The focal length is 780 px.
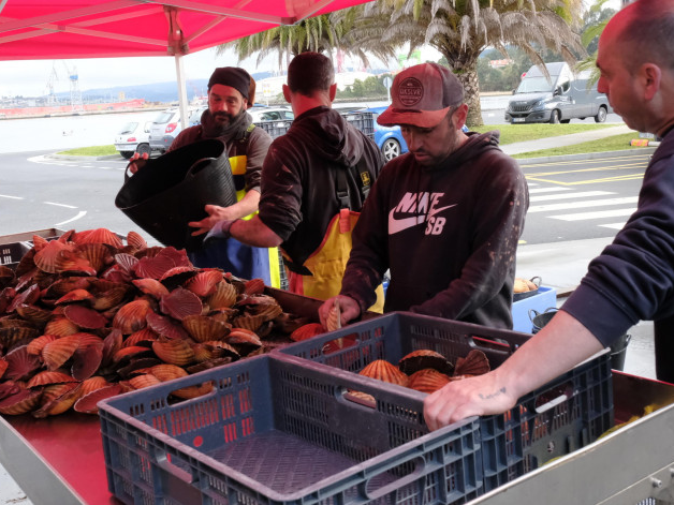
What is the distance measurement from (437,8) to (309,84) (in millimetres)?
16285

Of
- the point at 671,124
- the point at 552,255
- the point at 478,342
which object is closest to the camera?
the point at 671,124

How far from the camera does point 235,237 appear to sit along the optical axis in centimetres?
308

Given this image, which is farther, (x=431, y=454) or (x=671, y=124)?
(x=671, y=124)

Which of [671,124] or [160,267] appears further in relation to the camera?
[160,267]

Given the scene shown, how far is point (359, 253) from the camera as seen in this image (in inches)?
102

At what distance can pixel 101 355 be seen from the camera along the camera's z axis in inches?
81.8

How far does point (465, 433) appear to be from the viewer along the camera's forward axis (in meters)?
1.22

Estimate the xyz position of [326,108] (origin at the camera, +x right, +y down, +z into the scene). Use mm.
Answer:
(-42, -594, 3238)

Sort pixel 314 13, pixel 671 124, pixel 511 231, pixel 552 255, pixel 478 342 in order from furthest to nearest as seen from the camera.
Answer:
pixel 552 255, pixel 314 13, pixel 511 231, pixel 478 342, pixel 671 124

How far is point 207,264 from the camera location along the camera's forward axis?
12.7 ft

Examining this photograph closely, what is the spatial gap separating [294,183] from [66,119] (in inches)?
2374

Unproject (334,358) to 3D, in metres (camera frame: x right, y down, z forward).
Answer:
(-0.01, 0.24, 1.77)

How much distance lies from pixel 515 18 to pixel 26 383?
60.6ft

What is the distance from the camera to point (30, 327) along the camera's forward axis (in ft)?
7.55

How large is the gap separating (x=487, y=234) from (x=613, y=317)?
100 centimetres

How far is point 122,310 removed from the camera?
7.43 feet

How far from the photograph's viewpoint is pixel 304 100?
326 centimetres

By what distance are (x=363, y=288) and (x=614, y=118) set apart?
102ft

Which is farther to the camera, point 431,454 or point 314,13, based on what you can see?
point 314,13

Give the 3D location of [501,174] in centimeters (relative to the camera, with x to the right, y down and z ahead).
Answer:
(48, -23, 229)

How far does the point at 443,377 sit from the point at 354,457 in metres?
0.23

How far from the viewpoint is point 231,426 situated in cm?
163
